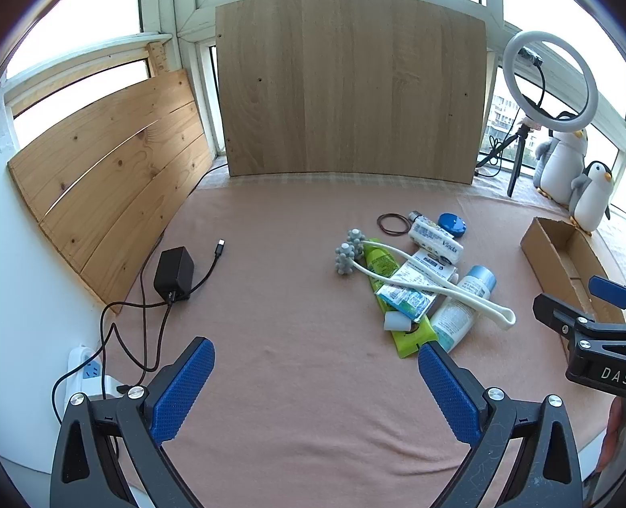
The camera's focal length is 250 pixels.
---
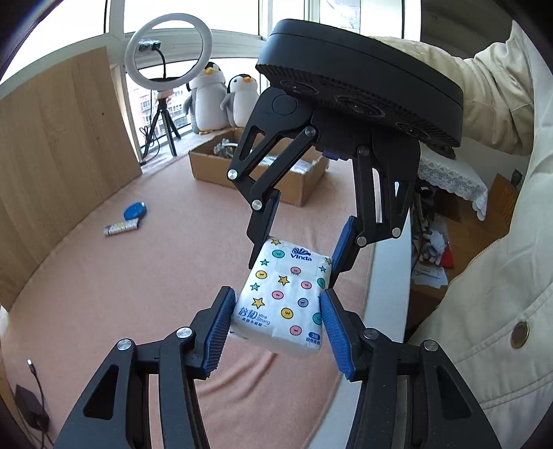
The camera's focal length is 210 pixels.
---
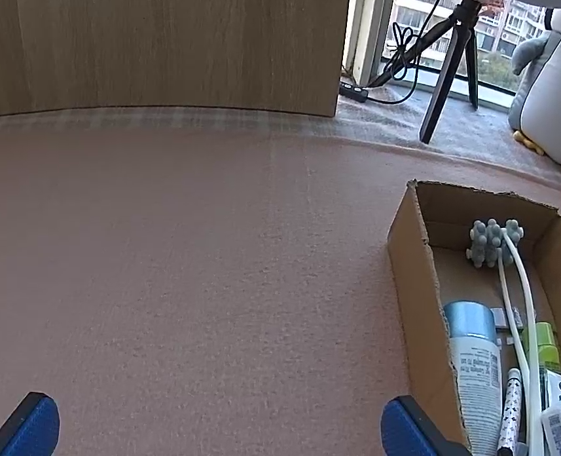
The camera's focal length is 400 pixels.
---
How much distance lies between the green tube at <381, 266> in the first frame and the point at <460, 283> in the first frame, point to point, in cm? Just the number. 10.2
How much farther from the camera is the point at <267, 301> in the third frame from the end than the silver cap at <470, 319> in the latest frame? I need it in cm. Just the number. 4.2
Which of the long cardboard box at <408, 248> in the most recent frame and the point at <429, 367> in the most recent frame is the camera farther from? long cardboard box at <408, 248> in the most recent frame
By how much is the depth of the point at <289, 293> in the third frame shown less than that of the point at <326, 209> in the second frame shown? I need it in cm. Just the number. 6.2
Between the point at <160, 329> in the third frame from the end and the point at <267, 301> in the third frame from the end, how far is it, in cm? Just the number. 14.7
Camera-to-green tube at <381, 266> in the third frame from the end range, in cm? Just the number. 28.7
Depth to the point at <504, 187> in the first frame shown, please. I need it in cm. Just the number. 46.4
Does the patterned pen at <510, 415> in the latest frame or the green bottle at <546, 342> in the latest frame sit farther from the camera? green bottle
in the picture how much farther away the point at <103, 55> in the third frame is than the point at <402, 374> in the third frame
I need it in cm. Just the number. 15.6
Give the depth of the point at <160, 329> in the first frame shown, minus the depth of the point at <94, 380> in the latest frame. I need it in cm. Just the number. 4.2
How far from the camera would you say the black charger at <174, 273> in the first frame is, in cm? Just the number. 26.6
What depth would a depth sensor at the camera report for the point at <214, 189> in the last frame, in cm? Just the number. 34.8
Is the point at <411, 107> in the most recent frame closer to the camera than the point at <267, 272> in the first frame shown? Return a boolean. false
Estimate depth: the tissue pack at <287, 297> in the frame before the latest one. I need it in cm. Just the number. 11.9
